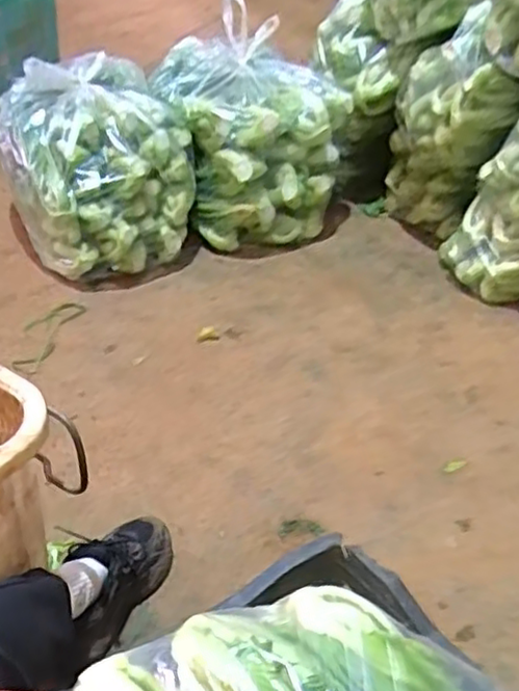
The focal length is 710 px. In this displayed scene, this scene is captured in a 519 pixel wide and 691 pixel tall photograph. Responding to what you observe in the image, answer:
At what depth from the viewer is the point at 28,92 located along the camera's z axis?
1.534 m

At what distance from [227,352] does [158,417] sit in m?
0.221

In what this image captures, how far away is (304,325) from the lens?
146.6 centimetres

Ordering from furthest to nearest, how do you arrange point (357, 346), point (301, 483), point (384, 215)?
1. point (384, 215)
2. point (357, 346)
3. point (301, 483)

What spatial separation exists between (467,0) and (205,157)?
0.530 m

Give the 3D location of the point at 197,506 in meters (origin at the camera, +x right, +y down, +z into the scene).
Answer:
(-0.097, 0.251, 1.066)

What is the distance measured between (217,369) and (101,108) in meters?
0.594

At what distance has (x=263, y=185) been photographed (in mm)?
1603

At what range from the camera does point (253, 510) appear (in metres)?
1.063

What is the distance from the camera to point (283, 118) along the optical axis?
1.588 m

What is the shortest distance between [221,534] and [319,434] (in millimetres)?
271

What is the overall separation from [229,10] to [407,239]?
610 mm

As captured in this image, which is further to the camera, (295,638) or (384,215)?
(384,215)

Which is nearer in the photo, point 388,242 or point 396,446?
point 396,446

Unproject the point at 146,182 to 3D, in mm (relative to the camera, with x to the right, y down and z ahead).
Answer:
(-242, -318, 1522)

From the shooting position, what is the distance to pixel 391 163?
176.9 centimetres

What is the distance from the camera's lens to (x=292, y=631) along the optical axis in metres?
0.486

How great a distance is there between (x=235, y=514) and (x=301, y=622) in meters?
0.565

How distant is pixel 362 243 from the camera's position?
5.557 feet

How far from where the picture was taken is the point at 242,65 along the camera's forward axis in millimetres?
1693

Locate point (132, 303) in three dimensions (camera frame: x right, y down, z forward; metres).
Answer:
(-0.274, -0.080, 1.521)

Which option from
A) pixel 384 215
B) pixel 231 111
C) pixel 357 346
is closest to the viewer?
pixel 357 346
